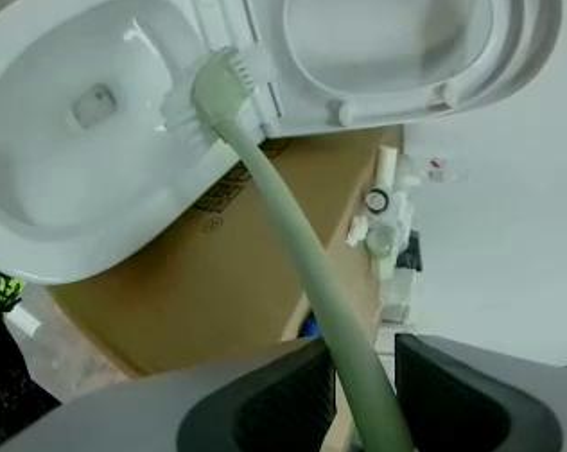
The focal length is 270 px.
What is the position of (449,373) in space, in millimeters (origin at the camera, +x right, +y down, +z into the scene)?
(46, 46, 66)

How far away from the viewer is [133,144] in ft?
1.720

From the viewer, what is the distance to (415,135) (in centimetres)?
62.8

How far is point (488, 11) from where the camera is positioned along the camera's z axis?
0.269m

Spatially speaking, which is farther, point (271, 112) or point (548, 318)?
point (548, 318)

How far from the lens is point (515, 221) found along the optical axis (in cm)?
64.3

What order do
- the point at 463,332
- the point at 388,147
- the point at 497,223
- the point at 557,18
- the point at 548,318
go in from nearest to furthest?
the point at 557,18 < the point at 388,147 < the point at 497,223 < the point at 548,318 < the point at 463,332

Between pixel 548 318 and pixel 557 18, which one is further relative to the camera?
pixel 548 318

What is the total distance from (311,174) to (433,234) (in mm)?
569

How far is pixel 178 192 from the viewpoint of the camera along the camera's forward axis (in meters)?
0.452

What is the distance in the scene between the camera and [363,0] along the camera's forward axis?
351mm

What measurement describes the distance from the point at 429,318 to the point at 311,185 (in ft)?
3.575

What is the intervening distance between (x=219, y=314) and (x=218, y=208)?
20.5 cm

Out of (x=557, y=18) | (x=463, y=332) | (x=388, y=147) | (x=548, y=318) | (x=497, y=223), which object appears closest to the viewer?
(x=557, y=18)

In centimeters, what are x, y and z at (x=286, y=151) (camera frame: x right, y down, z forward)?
(0.2, -15.8, 57.5)

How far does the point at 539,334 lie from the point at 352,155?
144.5cm

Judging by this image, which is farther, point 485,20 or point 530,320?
point 530,320

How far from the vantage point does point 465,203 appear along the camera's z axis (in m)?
0.688

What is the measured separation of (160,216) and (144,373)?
223mm

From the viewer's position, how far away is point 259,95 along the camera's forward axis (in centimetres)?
50.1

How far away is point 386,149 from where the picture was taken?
53.2cm

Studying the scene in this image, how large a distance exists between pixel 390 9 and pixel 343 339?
1.635ft

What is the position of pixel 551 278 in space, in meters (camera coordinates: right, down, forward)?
(1.012, 0.240, 0.716)
